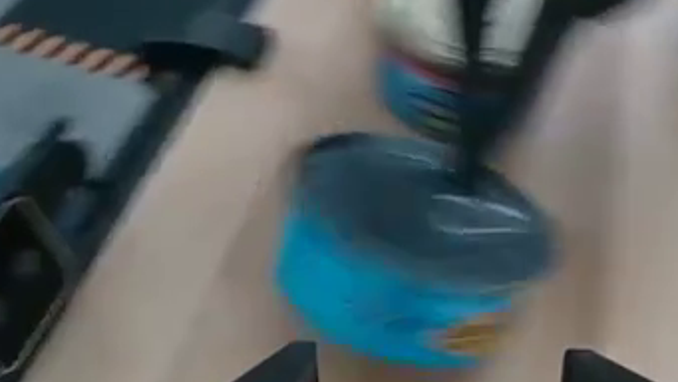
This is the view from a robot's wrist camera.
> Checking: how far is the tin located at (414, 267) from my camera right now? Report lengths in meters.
Estimated at 0.179 meters.
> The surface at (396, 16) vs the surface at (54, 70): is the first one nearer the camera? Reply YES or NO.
YES.
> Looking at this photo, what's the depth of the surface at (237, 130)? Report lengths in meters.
It's about 0.280 meters away.
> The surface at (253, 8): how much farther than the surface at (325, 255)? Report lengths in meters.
The gap is 0.148 meters.
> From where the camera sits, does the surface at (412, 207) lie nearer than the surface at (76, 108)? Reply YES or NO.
YES.
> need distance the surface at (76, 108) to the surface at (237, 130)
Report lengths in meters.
I get 1.332 meters.
